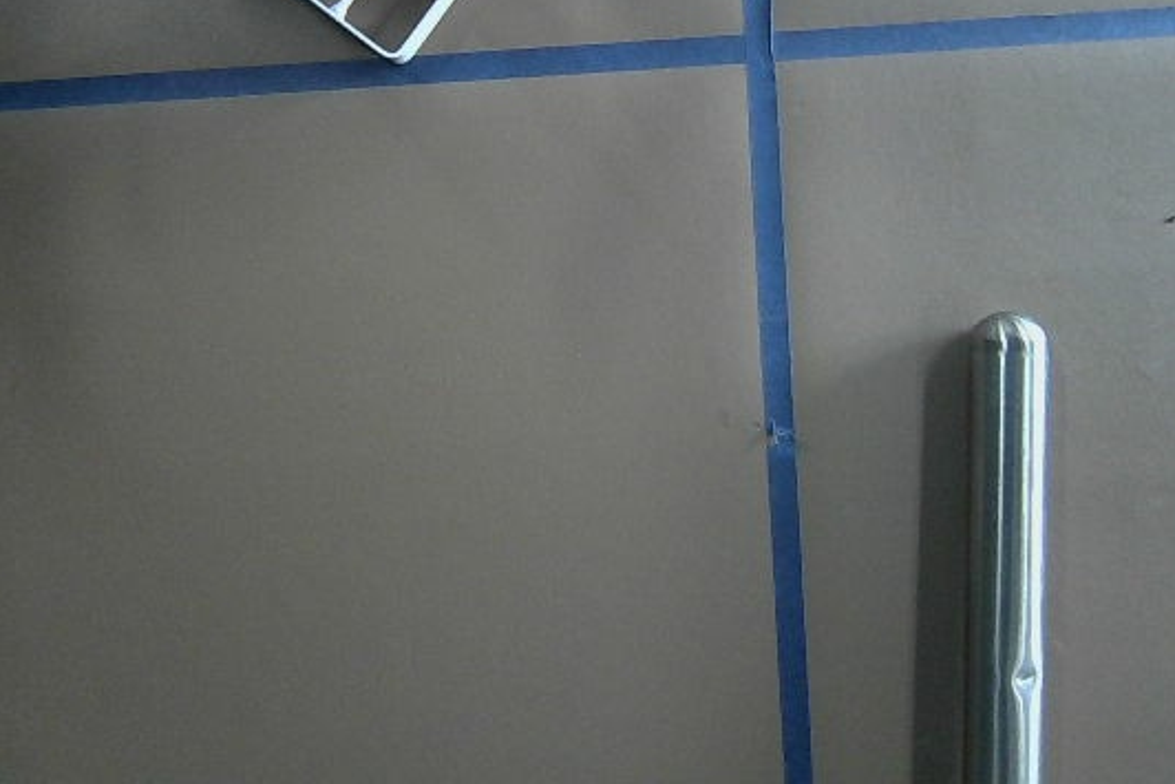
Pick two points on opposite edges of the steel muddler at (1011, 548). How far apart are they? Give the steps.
Real size: about 2.4 cm
Opposite edges: (971, 548), (1046, 549)
Apparent size = sqrt((1046 - 971)^2 + (549 - 548)^2) = 75 px
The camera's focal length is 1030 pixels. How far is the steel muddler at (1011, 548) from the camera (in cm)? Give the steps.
Depth = focal length * real size / apparent size = 1030 * 2.4 / 75 = 33.0 cm
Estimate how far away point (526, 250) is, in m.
0.352
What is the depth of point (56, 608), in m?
0.357
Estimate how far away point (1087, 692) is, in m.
0.352
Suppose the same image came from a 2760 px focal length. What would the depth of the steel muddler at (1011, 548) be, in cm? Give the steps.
Depth = focal length * real size / apparent size = 2760 * 2.4 / 75 = 88.3 cm
